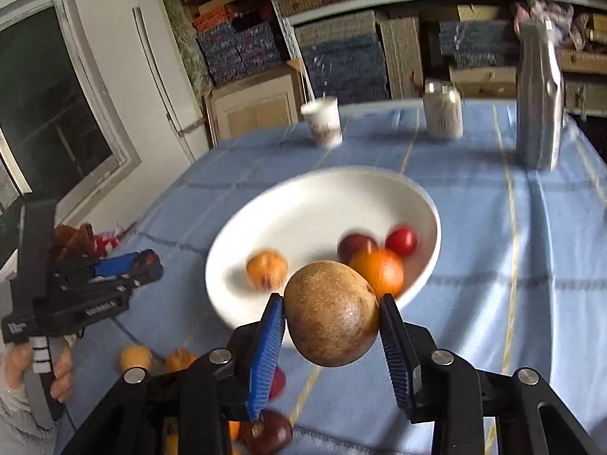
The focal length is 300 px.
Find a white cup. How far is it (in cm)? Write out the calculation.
Location: (324, 122)
Opposite edges: (308, 125), (340, 120)
Apparent size = √((340 - 308)² + (125 - 120)²) = 32 px
Actual size ≈ 6.1 cm
Depth = focal length · actual size / apparent size = 300 · 6.1 / 32 = 57.2 cm
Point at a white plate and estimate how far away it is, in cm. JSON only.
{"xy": [283, 207], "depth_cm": 39.5}
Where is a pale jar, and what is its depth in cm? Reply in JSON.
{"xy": [444, 111], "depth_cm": 42.6}
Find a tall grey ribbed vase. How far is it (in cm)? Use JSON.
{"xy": [540, 97], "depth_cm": 28.3}
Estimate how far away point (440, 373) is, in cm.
6.7
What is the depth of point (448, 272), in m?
0.268
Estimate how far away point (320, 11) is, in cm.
107.3
